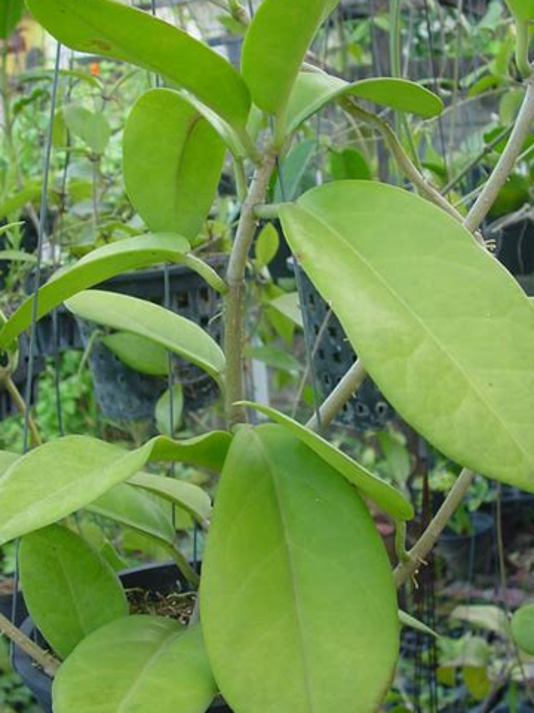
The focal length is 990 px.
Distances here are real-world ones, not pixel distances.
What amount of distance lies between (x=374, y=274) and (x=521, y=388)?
0.09 meters

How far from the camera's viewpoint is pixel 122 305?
2.02 ft

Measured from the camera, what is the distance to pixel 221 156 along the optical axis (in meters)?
0.61

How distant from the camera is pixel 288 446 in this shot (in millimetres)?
517

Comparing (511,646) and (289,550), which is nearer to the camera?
(289,550)

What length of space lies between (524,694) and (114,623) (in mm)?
1411

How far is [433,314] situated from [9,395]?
77 centimetres

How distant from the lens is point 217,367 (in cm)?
61

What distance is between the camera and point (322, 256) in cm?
45

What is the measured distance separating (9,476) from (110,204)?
3.25ft

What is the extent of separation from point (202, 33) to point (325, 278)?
158 centimetres

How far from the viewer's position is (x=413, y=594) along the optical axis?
61.7 inches

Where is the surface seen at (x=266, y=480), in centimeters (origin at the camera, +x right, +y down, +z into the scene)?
(0, 6, 50)

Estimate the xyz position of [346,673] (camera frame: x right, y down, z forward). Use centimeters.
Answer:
(3, 14, 44)

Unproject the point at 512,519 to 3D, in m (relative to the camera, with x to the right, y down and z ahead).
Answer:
(0.57, 0.38, 2.30)

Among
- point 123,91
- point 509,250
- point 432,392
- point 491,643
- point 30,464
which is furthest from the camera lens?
point 123,91

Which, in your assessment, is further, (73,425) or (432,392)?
(73,425)

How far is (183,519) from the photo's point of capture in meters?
1.07

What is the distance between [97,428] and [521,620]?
2.71 ft

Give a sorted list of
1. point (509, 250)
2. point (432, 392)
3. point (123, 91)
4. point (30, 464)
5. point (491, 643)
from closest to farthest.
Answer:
point (432, 392) → point (30, 464) → point (509, 250) → point (491, 643) → point (123, 91)

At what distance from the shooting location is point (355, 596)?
0.46 m

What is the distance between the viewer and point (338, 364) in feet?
3.56

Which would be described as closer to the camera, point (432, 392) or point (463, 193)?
point (432, 392)
